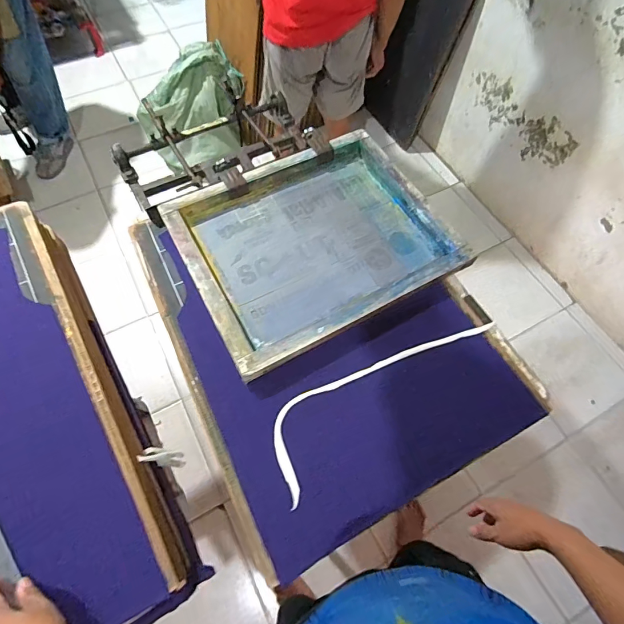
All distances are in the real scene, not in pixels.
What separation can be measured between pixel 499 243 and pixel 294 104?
1232 mm

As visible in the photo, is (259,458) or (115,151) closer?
(259,458)

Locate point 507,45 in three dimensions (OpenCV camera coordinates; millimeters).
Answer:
(791, -1079, 1615)

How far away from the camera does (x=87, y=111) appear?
7.549ft

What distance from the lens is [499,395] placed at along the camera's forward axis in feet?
2.622

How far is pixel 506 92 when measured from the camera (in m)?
1.721

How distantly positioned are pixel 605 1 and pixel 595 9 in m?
0.033

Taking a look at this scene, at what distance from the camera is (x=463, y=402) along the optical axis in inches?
31.47

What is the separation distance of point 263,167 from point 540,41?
1.276m

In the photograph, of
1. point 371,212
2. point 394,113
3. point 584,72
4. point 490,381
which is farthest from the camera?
point 394,113

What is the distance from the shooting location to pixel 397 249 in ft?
3.123

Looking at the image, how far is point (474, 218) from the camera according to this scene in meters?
2.124

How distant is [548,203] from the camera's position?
177.8cm

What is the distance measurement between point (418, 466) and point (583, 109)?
1.487 metres

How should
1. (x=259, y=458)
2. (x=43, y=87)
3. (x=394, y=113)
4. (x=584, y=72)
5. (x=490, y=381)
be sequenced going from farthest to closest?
(x=394, y=113)
(x=43, y=87)
(x=584, y=72)
(x=490, y=381)
(x=259, y=458)

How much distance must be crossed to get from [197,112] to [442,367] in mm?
1742

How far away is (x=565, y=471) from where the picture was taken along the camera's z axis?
1.537 m

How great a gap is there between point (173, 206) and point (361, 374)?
1.918 feet

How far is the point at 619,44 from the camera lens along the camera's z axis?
1.279 m

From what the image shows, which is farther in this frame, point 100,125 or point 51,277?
point 100,125

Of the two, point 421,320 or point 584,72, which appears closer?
point 421,320

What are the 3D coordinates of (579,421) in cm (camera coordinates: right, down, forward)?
(105.4, 42.9, 161.5)

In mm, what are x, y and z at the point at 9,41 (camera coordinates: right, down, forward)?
(-1215, -1087, 1559)
